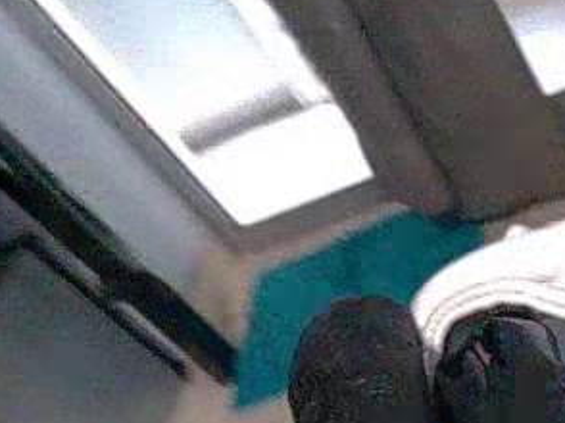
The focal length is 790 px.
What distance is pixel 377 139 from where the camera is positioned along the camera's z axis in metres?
1.135

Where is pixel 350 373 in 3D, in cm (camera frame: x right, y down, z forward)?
(0.7, 1.6, 7.5)

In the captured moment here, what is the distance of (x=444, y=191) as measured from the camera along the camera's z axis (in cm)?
117.7

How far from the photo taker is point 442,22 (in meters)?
1.005

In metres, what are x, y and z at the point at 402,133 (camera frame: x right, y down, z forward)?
(0.175, -0.110, 1.120)

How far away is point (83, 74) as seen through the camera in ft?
4.700

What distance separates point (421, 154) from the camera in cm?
114.2

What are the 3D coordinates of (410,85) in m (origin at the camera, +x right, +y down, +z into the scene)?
(0.178, -0.171, 1.077)

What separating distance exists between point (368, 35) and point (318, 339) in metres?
1.003

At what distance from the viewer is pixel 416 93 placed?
108.4cm

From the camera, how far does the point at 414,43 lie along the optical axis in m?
1.031

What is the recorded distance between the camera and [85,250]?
126.9 centimetres

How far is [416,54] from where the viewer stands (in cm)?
104.1
